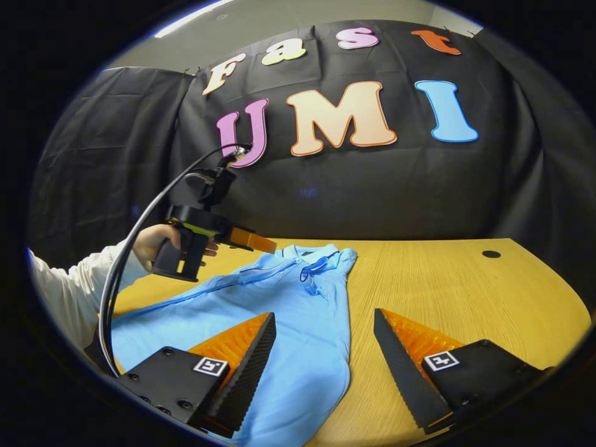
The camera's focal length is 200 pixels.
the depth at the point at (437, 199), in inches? 19.7 in.
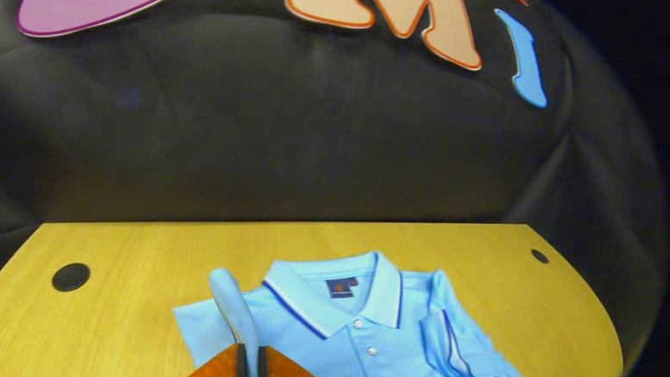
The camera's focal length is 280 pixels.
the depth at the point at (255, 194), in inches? 14.6 in.
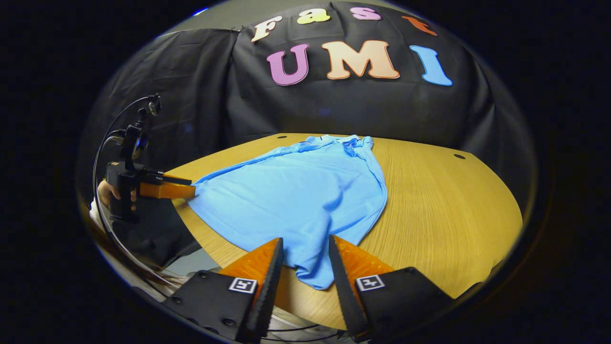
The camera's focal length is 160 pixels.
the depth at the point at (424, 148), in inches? 19.2 in.
